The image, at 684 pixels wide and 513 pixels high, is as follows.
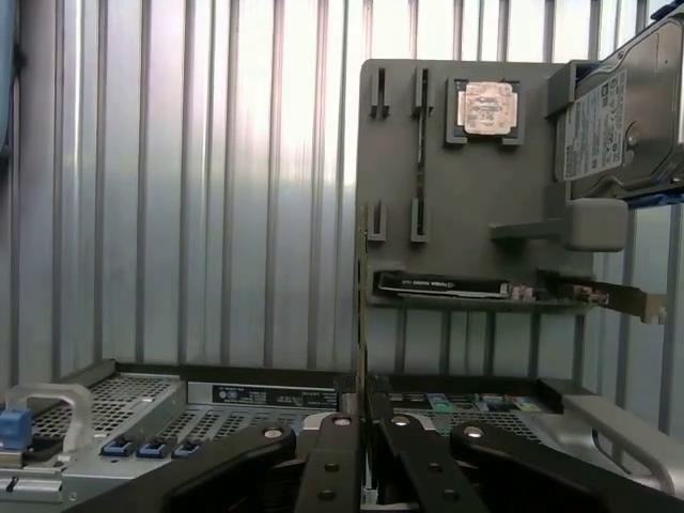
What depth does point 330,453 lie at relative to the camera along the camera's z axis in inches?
3.59

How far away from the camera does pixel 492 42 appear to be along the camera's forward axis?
1.212 feet

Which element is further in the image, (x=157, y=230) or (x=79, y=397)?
(x=157, y=230)

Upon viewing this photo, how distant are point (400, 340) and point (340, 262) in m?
0.09

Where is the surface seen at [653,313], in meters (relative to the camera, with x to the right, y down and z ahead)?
(0.187, 0.031, 0.249)

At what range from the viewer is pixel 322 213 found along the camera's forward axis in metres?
0.38

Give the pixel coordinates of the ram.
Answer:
[362,321]

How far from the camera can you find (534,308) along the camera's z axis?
1.223ft

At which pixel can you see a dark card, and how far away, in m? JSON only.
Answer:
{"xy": [442, 288], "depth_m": 0.296}

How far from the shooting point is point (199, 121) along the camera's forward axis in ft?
1.24

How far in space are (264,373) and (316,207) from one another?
0.15 meters

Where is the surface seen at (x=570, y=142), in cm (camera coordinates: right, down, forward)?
(18.2, -9.5, 33.2)

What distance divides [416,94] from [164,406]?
0.32 metres

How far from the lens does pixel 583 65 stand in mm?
322

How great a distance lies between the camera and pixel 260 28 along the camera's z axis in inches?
14.77

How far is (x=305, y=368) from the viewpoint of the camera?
14.86 inches

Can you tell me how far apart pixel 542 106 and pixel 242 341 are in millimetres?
335

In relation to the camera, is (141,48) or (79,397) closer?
(79,397)
